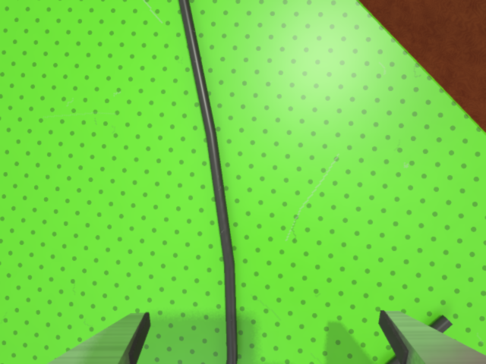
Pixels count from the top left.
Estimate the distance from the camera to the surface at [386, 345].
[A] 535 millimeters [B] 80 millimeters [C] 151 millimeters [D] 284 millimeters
[C] 151 millimeters

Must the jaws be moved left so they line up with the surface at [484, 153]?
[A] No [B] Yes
[A] No

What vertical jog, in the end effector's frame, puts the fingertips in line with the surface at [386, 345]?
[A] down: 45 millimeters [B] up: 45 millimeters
[A] down: 45 millimeters

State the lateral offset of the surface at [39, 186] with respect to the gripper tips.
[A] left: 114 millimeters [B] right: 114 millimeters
[A] left: 114 millimeters

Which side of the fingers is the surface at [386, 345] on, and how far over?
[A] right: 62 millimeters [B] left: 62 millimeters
[A] right: 62 millimeters

